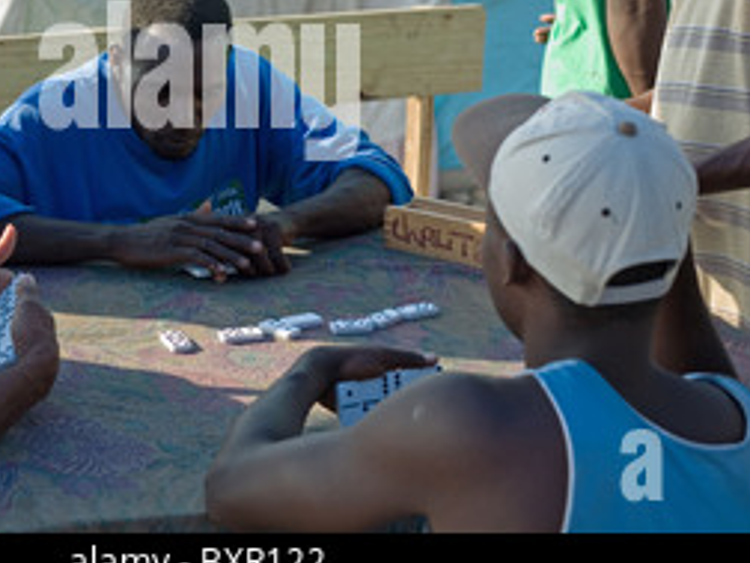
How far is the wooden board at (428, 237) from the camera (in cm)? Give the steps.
Endpoints: (385, 216), (483, 240)
True size ≈ 23.0 cm
Apparent size = √((483 − 385)² + (240 − 216)²) = 101 px
Focal length ≈ 1360 px
Depth = focal length × true size ÷ apparent size = 1360 × 23.0 ÷ 101 = 309.7 cm
